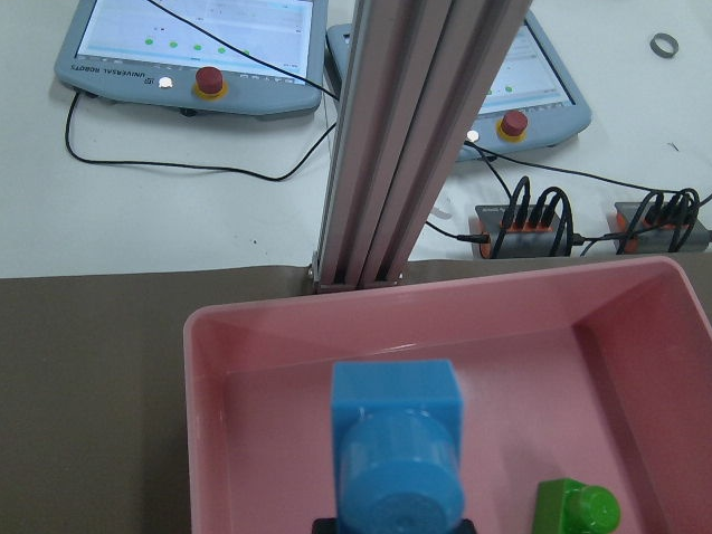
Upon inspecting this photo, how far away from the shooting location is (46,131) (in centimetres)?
56.8

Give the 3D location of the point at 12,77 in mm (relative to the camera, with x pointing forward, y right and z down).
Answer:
(594, -393, -217)

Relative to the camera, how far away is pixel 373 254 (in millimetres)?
355

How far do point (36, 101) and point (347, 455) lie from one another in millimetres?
622

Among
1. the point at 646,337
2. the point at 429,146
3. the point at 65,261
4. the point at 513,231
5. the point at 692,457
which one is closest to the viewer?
the point at 429,146

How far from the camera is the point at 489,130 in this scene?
0.618 metres

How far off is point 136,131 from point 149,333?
30.3cm

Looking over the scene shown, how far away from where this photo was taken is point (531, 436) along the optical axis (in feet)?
1.261

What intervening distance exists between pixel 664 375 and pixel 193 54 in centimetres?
57.7

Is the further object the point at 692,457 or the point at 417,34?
the point at 692,457

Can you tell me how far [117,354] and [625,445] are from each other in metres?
0.380

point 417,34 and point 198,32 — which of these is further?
point 198,32

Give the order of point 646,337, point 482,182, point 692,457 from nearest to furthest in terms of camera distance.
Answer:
point 692,457, point 646,337, point 482,182

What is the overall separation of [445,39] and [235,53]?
1.574ft

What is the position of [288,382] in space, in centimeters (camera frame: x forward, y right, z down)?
(37.7, -4.9, 8.4)

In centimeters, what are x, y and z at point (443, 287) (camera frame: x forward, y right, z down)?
(31.6, 5.3, 1.3)

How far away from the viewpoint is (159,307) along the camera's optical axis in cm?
38.8

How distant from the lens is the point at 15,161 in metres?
0.546

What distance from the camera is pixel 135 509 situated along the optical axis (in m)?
0.327

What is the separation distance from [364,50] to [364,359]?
243mm

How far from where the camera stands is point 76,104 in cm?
58.9

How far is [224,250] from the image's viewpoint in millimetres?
535

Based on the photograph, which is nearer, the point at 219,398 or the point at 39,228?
the point at 219,398
